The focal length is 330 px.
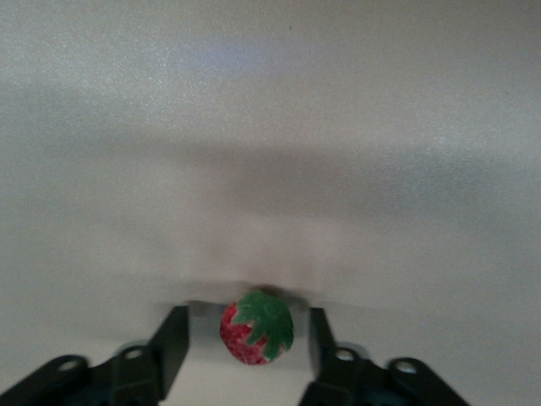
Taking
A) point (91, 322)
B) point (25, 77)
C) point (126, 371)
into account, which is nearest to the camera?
point (126, 371)

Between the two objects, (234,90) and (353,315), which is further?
(353,315)

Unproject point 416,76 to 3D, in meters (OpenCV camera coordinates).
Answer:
(0.059, -0.053, 0.134)

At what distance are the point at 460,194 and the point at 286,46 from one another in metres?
0.099

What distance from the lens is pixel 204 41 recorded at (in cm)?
13.0

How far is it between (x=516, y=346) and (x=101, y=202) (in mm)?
212

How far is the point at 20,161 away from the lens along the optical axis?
0.458ft

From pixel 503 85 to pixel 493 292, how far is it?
9.5 cm

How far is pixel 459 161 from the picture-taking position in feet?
0.466

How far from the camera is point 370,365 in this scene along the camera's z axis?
11.6cm

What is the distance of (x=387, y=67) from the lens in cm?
13.3

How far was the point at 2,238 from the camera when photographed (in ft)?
0.482

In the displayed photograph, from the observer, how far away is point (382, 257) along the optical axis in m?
0.152

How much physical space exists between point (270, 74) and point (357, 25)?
40 millimetres

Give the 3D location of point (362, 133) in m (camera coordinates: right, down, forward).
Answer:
(0.038, -0.030, 0.139)

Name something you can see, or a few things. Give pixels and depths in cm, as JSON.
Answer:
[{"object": "strawberry", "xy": [257, 327], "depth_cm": 13.5}]

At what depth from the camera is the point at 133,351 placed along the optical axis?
11.2 cm

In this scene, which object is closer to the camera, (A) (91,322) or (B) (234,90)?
(B) (234,90)
